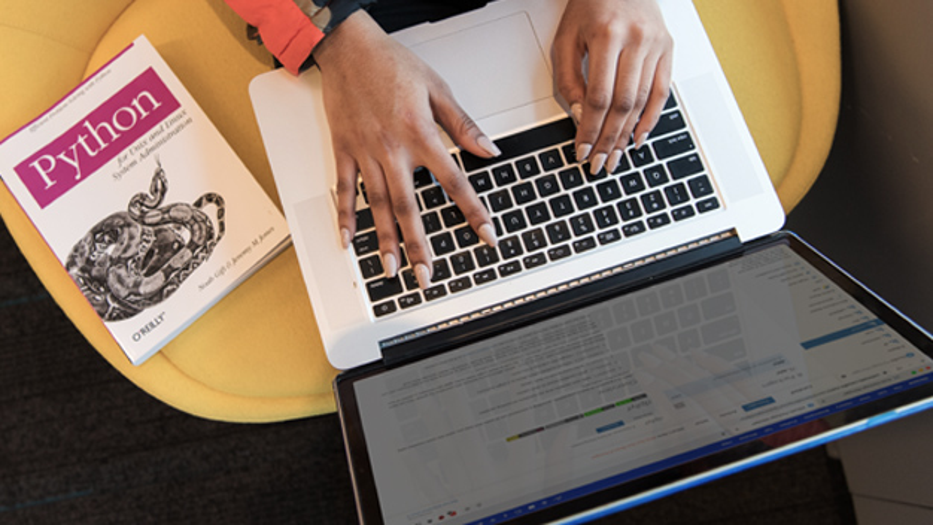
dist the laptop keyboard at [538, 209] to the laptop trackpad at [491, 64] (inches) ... 4.6
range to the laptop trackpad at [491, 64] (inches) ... 26.5
